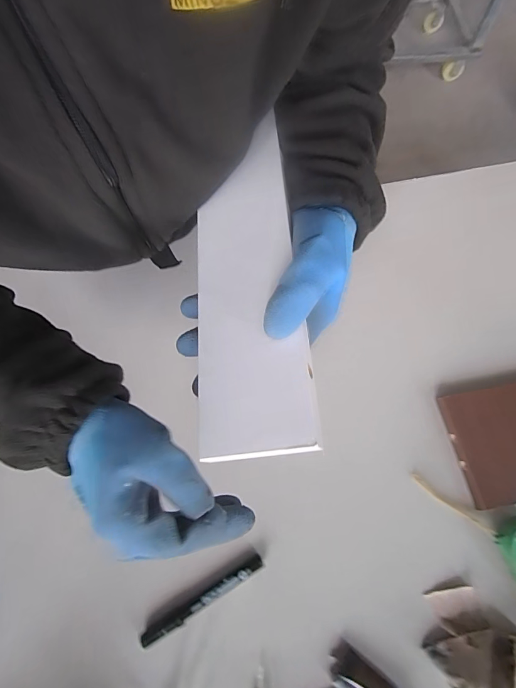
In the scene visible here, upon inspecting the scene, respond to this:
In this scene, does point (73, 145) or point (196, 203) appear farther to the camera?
point (196, 203)

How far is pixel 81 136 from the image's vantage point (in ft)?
0.66

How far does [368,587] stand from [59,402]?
377 millimetres

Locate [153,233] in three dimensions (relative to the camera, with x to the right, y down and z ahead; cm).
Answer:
(-9.2, -9.7, 31.3)

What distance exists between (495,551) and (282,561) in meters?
0.24

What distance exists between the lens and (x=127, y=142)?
0.710 ft

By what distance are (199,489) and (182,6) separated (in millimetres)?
273

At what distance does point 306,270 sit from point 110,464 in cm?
17.3

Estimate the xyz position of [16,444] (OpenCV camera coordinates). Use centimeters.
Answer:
(-15.8, 6.6, 23.2)

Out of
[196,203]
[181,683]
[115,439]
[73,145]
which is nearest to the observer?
[73,145]

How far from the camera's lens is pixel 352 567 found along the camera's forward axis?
400 millimetres

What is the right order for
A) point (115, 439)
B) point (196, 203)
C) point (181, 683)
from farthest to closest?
point (181, 683) > point (196, 203) > point (115, 439)

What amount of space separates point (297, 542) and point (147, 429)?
0.27 meters

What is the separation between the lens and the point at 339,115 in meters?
0.29

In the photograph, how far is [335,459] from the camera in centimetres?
44.9

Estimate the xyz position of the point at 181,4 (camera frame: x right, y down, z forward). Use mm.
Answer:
(-38, -168, 176)

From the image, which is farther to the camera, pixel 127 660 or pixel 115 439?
pixel 127 660

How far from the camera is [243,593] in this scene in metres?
0.39

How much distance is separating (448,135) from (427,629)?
6.784ft

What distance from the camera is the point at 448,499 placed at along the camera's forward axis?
1.373 feet

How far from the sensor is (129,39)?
18.2 cm

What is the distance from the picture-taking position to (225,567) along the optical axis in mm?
394

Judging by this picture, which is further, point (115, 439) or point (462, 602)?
point (462, 602)
